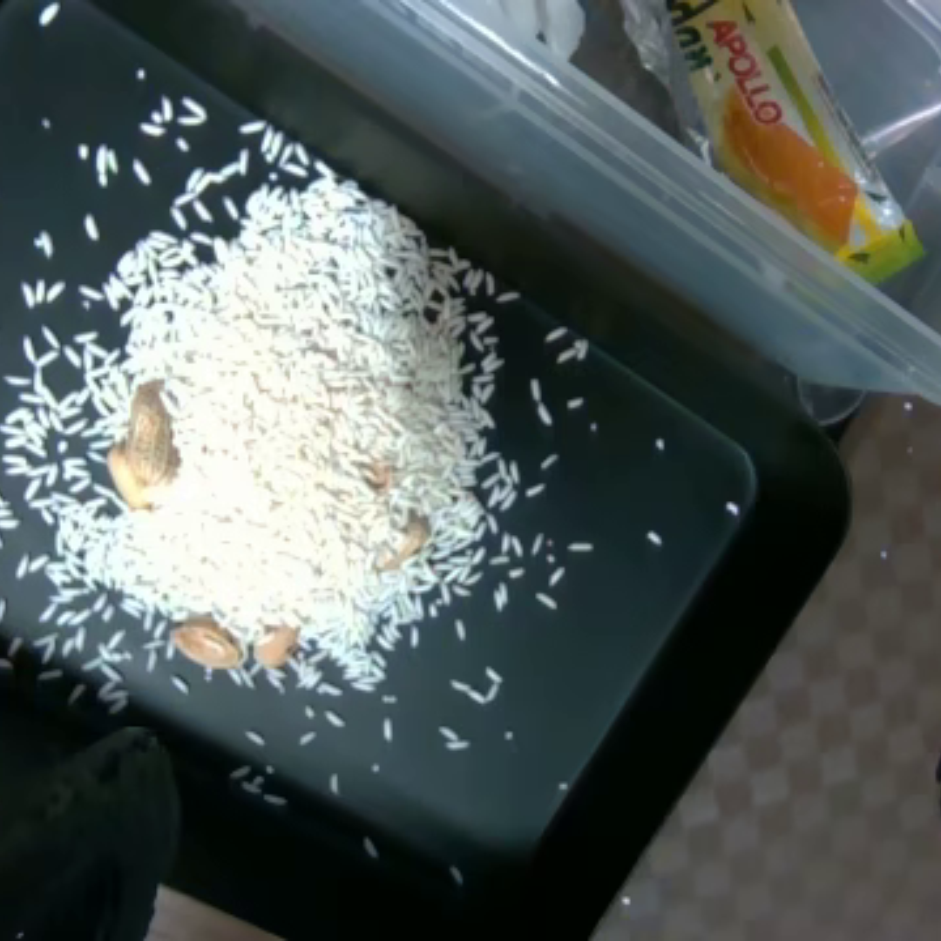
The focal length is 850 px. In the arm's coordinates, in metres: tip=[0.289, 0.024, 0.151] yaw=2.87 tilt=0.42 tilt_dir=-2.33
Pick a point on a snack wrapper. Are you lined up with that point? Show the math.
Snack wrapper: at (788, 147)
Going straight down, the gripper lands at: (438, 541)
Offset right in the picture ≈ 0.097 m
Offset up in the picture ≈ 0.114 m
Picture right, in the arm's axes = (cos(yaw), sin(yaw)) = (cos(2.87), sin(2.87)) = (-0.963, 0.268)
Picture up, in the arm's axes = (-sin(yaw), cos(yaw)) = (-0.268, -0.963)
Move = offset right × picture right + offset up × picture up = 0.097 × (-0.963, 0.268) + 0.114 × (-0.268, -0.963) = (-0.124, -0.084) m
Goal = tip + move = (0.289, 0.024) + (-0.124, -0.084) = (0.165, -0.060) m
Distance to move = √((-0.124)² + (-0.084)²) = 0.150 m
Lined up (within 0.02 m)? 0.150 ≥ 0.02, so no
